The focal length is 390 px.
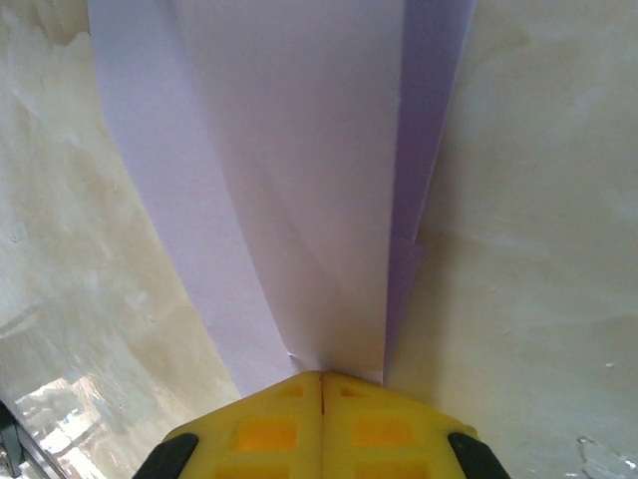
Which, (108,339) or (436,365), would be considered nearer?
(436,365)

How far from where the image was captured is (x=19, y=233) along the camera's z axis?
17.8 cm

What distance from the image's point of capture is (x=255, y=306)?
0.316 feet

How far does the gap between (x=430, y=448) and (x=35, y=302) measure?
0.21 m

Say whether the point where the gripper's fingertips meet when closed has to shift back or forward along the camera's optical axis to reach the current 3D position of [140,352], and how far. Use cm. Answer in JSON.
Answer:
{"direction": "forward", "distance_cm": 5.1}

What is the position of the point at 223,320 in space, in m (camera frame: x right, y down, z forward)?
(-0.026, 0.021, 0.106)

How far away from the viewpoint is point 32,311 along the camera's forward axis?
0.655ft

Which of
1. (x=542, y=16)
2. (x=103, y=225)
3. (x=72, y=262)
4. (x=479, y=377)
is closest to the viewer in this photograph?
(x=542, y=16)

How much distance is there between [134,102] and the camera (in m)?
0.10

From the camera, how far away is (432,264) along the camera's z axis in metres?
0.07

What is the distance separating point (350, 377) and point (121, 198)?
8.8 cm

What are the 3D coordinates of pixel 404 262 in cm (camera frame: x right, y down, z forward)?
(1.5, 0.3, 7.1)

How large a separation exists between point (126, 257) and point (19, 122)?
0.07m

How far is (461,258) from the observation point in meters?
0.07

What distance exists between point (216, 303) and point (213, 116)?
1.91 inches

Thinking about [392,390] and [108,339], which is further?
[108,339]

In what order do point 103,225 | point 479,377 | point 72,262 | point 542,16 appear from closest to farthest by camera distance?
point 542,16
point 479,377
point 103,225
point 72,262

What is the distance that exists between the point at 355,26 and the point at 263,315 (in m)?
0.07

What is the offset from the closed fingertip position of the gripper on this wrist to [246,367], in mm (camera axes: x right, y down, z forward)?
(-20, -2, 13)

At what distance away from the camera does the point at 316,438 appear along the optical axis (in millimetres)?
62

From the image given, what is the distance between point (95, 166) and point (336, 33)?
95 mm

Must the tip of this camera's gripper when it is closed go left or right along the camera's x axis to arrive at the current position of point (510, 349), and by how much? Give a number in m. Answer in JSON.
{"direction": "right", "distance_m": 0.032}

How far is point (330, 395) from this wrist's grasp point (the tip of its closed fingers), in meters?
0.02

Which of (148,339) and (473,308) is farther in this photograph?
(148,339)

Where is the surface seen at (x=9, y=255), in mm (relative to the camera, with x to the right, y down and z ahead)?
(-156, 6, 195)

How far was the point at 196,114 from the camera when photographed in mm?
88

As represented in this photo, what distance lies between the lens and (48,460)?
0.28 metres
